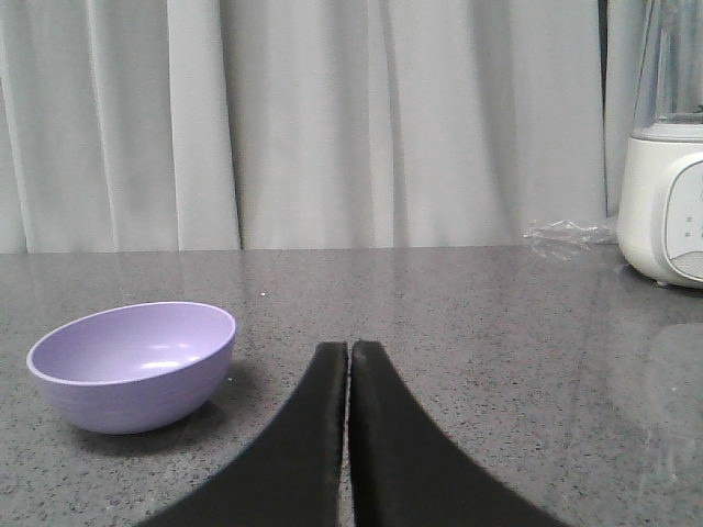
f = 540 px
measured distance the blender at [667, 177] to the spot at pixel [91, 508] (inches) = 23.2
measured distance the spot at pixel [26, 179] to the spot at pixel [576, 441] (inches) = 31.5
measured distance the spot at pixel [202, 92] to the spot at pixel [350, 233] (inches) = 11.5
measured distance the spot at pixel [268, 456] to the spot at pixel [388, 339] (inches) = 17.4
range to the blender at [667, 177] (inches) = 22.8
